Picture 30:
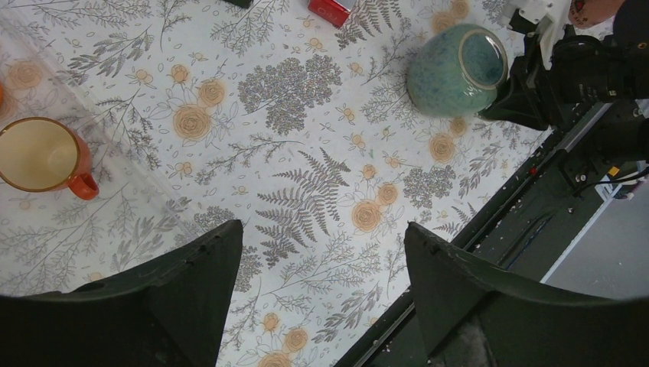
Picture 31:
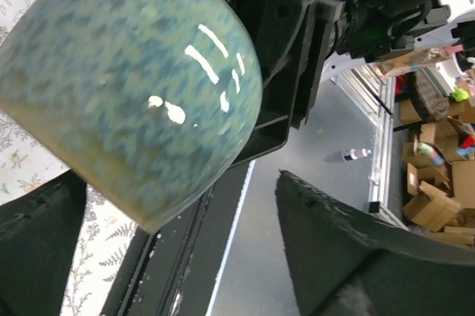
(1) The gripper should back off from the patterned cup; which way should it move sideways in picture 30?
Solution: Left
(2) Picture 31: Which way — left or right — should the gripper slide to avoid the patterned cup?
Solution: Right
